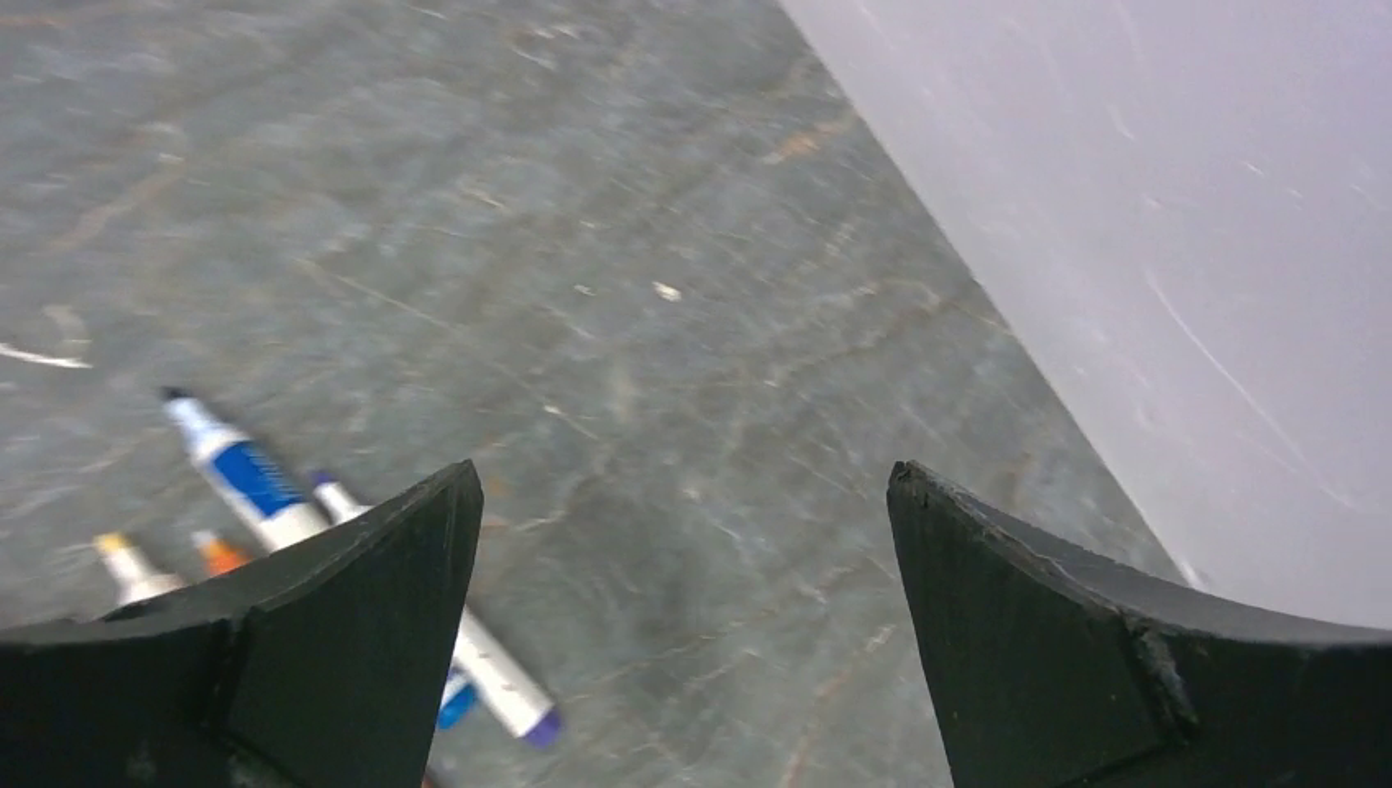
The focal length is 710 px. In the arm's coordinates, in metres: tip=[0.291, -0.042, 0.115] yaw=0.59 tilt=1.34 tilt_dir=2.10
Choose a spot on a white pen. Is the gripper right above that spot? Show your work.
White pen: pixel (509, 693)
Going straight down, the gripper lands at: (619, 575)
Error right in the picture ≈ -0.032 m
Error up in the picture ≈ -0.037 m
Picture right, in the arm's axes = (cos(yaw), sin(yaw)) = (cos(0.59), sin(0.59)) = (0.831, 0.556)
Picture up, in the arm's axes = (-sin(yaw), cos(yaw)) = (-0.556, 0.831)
Move = error right × picture right + error up × picture up = -0.032 × (0.831, 0.556) + (-0.037) × (-0.556, 0.831) = (-0.006, -0.049) m
New position = tip + move = (0.291, -0.042) + (-0.006, -0.049) = (0.285, -0.091) m
Length of the move = √((-0.006)² + (-0.049)²) = 0.049 m
Lined up (within 0.02 m)? 0.049 ≥ 0.02, so no
